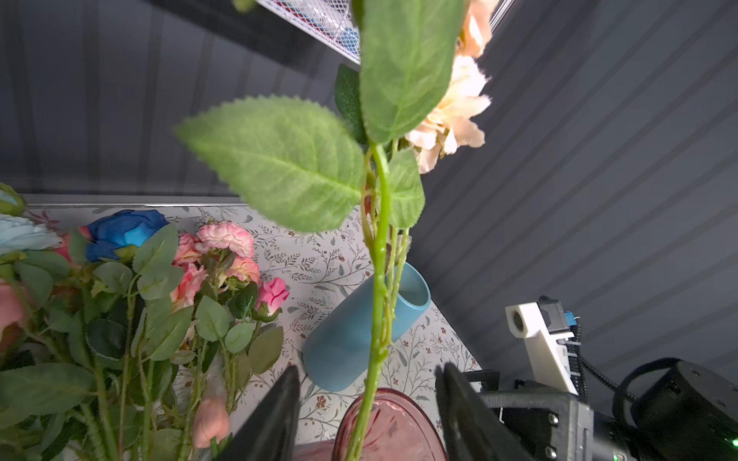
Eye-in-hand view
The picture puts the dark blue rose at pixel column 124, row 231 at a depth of 25.3 cm.
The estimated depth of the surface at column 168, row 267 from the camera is 26.5 cm.
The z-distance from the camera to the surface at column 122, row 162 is 40.5 cm.
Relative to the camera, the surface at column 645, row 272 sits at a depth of 48.3 cm.
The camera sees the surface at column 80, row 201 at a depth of 37.8 cm.
